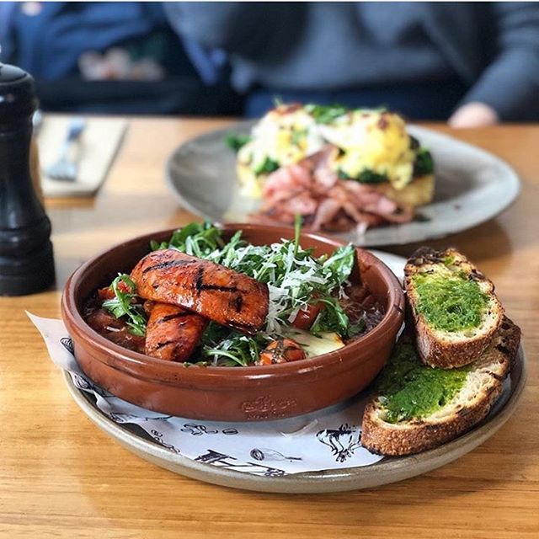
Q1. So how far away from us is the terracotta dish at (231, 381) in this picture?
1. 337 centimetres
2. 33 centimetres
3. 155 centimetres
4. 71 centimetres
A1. 4. 71 centimetres

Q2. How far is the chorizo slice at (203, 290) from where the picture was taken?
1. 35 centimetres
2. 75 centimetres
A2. 2. 75 centimetres

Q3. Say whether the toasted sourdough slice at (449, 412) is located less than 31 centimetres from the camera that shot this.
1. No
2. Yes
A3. 1. No

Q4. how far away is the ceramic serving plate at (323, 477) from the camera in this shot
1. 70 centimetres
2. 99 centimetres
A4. 1. 70 centimetres

